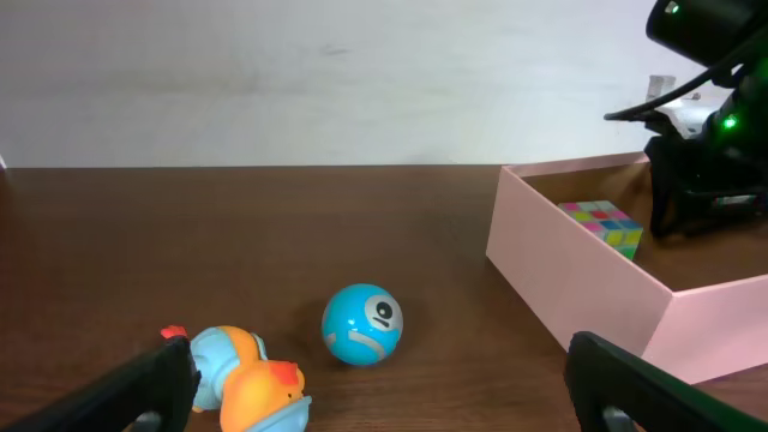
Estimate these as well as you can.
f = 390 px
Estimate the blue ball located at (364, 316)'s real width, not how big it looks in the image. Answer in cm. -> 5.4 centimeters.
